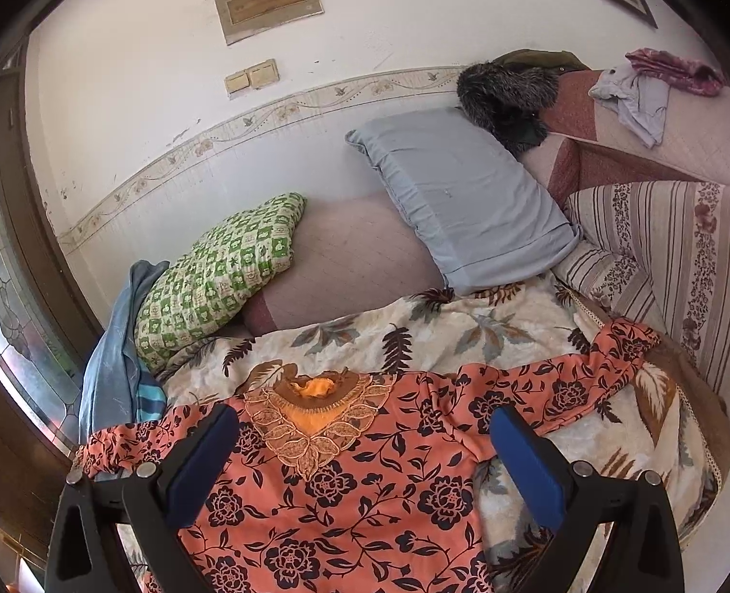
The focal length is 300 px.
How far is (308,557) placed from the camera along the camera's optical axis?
0.241 m

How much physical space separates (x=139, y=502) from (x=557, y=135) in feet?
3.183

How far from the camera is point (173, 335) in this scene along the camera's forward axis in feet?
2.031

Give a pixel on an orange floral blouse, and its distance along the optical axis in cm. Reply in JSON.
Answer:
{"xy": [364, 510], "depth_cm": 30.3}

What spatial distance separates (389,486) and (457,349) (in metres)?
0.283

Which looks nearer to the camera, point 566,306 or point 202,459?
point 202,459

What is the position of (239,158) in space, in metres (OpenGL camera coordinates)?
(-0.407, 0.460, -0.832)

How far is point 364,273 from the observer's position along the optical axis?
71.6 centimetres

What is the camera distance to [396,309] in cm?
61.9

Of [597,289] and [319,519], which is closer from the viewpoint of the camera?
[319,519]

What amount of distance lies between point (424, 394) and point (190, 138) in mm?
1034

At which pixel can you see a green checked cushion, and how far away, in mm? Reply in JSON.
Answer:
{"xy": [220, 274], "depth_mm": 638}

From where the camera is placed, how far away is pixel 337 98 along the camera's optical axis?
77.6cm

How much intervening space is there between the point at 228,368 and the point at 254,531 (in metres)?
0.392

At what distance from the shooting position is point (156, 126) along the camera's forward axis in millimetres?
718

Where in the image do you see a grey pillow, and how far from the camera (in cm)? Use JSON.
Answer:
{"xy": [465, 197], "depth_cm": 61.6}

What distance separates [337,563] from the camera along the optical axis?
23.3cm

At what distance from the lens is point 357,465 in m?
0.372

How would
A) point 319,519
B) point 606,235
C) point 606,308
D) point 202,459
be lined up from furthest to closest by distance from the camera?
point 606,235, point 606,308, point 319,519, point 202,459

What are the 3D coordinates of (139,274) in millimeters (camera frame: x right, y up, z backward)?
(-679, 83, -697)

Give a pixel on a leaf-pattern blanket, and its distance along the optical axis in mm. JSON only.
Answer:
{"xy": [460, 337], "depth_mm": 538}
